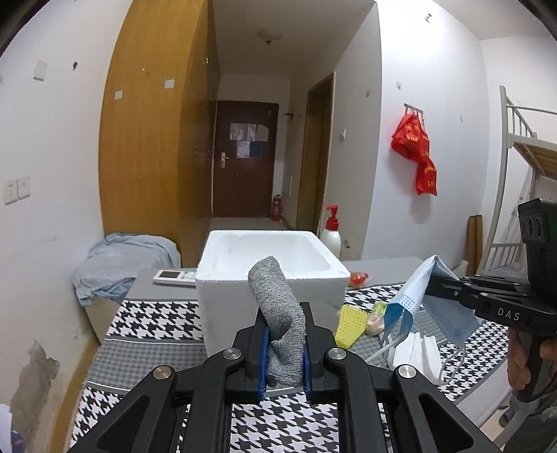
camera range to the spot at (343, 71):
175.4cm
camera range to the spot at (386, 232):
157.6cm
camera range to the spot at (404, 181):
148.6cm
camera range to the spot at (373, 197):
147.6cm
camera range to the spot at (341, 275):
25.4cm
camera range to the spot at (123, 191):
123.3cm
